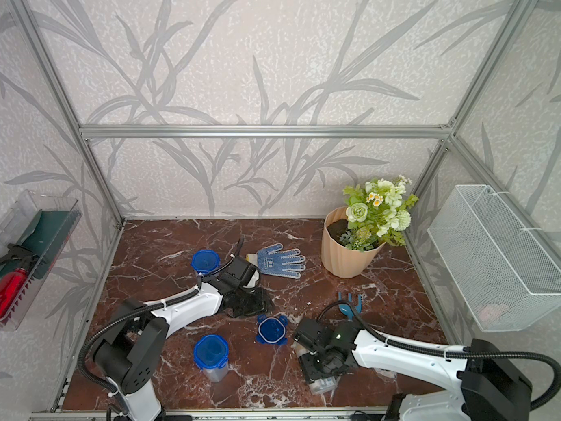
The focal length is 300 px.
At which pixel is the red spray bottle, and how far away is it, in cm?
(3, 295), 59.7 cm
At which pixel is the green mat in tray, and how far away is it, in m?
(48, 230), 0.775 m
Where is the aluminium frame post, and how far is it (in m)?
(69, 109), 0.887 m
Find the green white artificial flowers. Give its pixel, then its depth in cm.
(377, 211), 87.3 cm
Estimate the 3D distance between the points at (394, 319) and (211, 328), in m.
0.580
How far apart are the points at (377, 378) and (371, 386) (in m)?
0.033
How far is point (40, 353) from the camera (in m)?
0.820
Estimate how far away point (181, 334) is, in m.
0.920
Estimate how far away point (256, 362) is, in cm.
86.4
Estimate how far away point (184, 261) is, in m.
1.099
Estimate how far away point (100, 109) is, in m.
0.924
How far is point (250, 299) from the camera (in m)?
0.789
